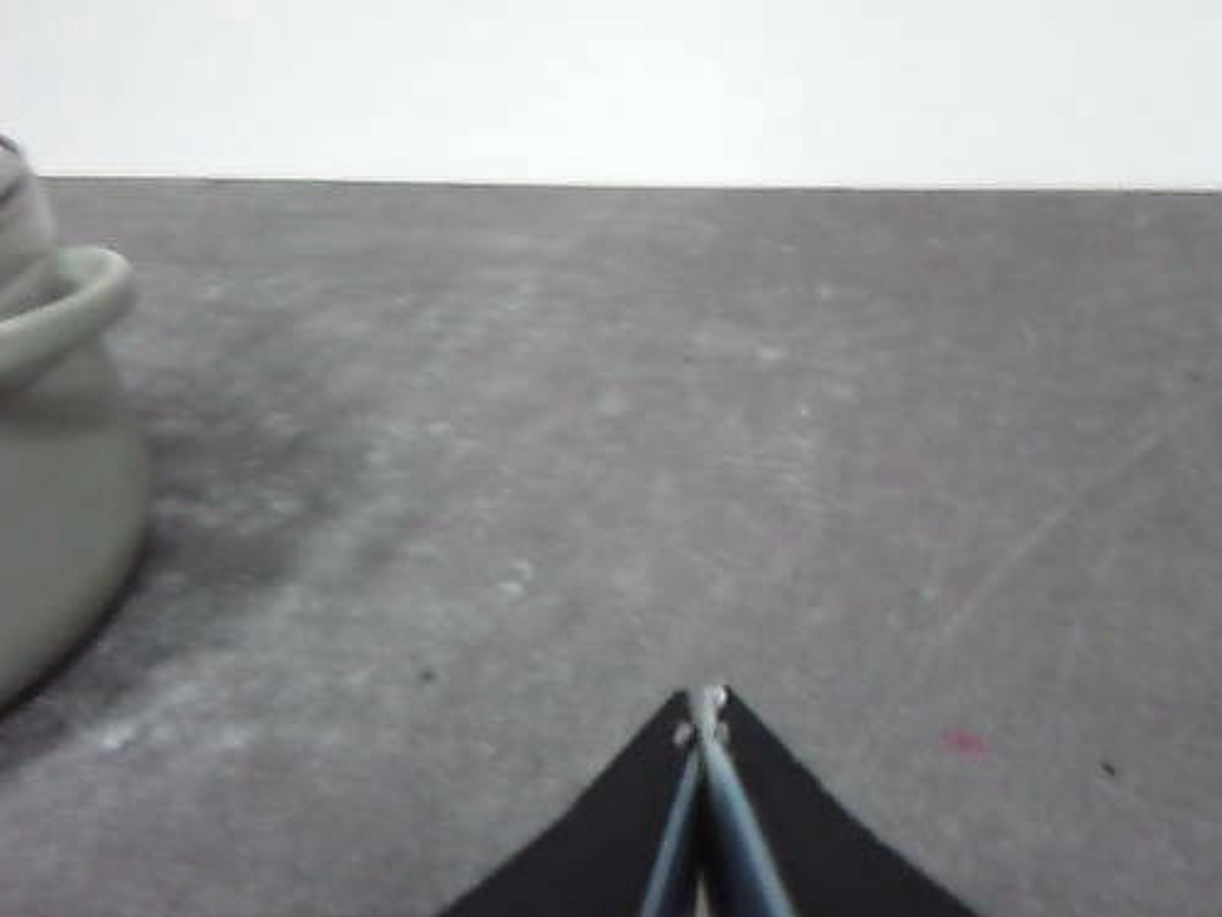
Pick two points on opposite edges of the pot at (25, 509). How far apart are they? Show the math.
True span ≈ 15.2 cm
Edges: (24, 162), (24, 685)
Span in pixels = 685 - 162 = 523 px
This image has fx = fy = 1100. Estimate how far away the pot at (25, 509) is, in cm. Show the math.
Depth = focal length * true span / span in pixels = 1100 * 15.2 / 523 = 32.0 cm
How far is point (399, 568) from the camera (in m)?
0.38
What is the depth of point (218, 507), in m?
0.42
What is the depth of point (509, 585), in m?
0.37
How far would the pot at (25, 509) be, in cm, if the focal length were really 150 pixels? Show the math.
Depth = focal length * true span / span in pixels = 150 * 15.2 / 523 = 4.4 cm
